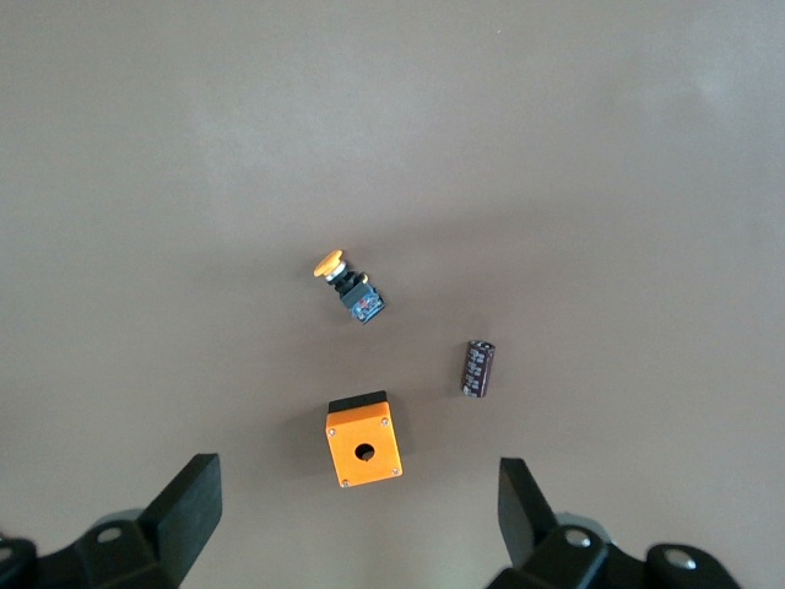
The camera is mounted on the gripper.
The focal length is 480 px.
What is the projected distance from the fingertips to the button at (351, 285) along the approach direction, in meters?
Approximately 0.360 m
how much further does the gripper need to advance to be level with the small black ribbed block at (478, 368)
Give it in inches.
Approximately 15.0 in
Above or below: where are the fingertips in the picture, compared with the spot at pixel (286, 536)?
Above
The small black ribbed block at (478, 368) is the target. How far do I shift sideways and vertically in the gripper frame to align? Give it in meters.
Right 0.111 m, down 0.069 m
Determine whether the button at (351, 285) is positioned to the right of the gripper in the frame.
No
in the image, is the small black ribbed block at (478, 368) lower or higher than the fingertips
Higher
